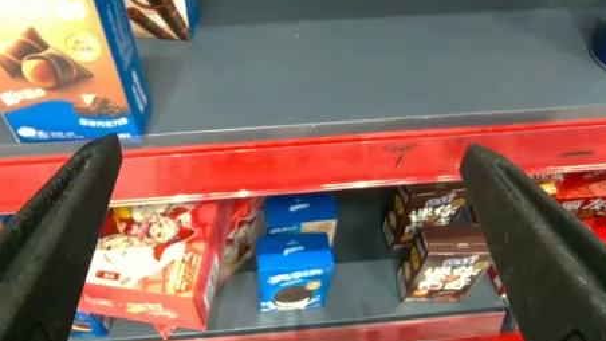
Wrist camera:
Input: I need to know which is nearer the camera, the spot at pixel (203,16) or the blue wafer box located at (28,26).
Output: the blue wafer box located at (28,26)
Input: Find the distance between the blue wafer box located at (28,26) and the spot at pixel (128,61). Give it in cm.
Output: 5.8 centimetres
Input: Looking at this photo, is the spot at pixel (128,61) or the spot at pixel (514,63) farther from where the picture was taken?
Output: the spot at pixel (514,63)
